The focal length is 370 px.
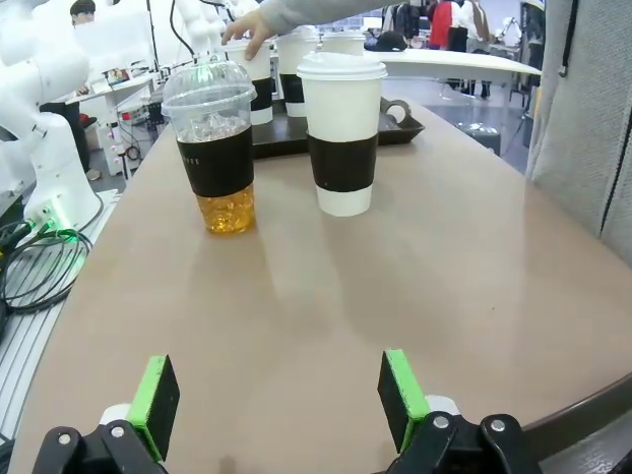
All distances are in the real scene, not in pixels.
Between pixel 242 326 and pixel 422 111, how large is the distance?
0.665 m

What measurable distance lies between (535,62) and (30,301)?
4771mm

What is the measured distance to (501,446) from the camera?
82 mm

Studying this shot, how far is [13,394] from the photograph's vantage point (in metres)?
0.352

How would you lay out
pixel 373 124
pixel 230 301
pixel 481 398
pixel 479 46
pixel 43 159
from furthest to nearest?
pixel 479 46 → pixel 43 159 → pixel 373 124 → pixel 230 301 → pixel 481 398

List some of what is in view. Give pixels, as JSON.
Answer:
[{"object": "clear dome-lidded cup", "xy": [217, 157]}]

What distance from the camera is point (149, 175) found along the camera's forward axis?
549mm

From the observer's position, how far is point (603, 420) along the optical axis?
0.166m

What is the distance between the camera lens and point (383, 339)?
0.856 feet

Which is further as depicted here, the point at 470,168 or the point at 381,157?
the point at 381,157

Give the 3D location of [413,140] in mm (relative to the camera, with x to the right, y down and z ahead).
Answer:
(166, -166, 604)

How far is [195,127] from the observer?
30.7cm

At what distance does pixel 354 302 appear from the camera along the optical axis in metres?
0.295

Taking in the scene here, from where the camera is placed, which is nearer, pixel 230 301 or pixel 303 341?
pixel 303 341

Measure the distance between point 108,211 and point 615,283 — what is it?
910mm

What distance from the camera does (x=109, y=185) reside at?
2.654 m

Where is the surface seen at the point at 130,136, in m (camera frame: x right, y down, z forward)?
(-1.471, -0.803, 2.599)

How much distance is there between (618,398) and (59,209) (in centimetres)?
89.7
